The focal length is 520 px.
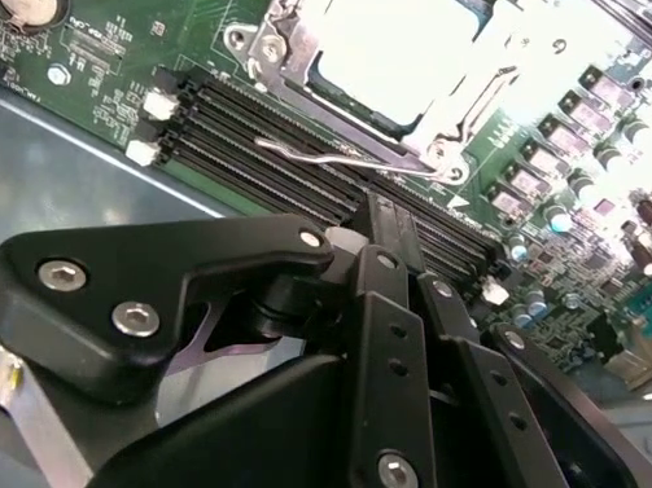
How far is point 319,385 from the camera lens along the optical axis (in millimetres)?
83

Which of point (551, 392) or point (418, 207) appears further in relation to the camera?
point (418, 207)

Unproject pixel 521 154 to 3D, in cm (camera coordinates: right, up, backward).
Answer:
(7.5, 3.4, -19.4)

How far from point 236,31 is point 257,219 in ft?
0.32

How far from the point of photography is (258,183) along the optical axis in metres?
0.21

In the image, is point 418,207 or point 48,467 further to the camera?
point 418,207

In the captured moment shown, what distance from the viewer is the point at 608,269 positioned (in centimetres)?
21.8

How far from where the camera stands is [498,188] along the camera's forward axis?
19.9cm

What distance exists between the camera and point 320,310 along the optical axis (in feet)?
0.38

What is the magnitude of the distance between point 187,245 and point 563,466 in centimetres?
8.4

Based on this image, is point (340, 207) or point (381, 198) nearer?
point (381, 198)

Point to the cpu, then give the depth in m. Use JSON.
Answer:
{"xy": [399, 33], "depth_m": 0.168}

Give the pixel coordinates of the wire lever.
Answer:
(344, 159)

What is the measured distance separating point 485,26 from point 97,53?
137 mm

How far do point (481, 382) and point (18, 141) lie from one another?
18.8cm

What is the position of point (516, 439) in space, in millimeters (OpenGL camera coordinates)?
(30, -31, -79)

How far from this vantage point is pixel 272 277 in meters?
0.11

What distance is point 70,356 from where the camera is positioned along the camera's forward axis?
7.0cm

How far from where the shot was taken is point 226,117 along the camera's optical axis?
0.637 feet
